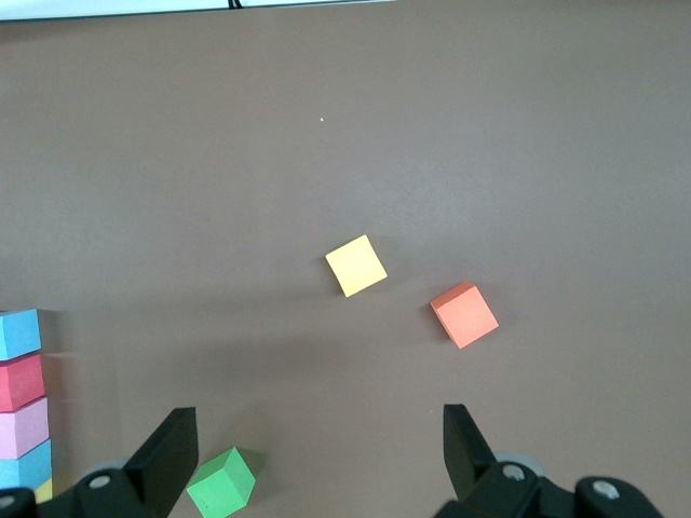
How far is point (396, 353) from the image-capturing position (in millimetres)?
610

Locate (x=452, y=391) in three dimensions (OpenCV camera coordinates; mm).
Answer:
(154, 192, 611)

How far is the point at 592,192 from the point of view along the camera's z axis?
594mm

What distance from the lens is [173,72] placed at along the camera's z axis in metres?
0.60

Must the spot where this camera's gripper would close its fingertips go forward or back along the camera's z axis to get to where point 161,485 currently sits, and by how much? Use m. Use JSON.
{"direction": "back", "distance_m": 0.044}

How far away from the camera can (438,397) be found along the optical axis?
24.10 inches

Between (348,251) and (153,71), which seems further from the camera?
(153,71)

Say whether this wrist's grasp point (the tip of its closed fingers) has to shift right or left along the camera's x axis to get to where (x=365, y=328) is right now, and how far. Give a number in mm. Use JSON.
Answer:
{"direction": "right", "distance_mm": 36}

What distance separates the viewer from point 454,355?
60.9cm

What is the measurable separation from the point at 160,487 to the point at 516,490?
0.317ft

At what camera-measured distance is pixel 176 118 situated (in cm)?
59.9

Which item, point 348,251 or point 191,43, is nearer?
point 348,251

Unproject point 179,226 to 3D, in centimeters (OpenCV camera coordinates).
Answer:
(-24.5, -5.0, 60.6)

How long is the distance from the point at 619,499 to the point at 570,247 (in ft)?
1.89

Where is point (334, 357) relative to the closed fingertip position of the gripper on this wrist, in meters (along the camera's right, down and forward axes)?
(-0.010, 0.082, 0.448)

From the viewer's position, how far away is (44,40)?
0.60m

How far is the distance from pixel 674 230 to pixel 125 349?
81.7 cm

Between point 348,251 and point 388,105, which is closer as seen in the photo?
point 348,251

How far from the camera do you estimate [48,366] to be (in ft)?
2.03

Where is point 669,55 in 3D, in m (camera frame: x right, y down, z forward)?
(0.452, -0.288, 0.582)

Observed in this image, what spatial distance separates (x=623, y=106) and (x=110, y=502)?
2.357 feet

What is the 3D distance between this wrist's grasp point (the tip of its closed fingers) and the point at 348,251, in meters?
0.39

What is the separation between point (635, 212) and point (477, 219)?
0.743 ft

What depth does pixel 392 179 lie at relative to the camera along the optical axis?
599 millimetres

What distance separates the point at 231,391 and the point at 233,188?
0.30 metres
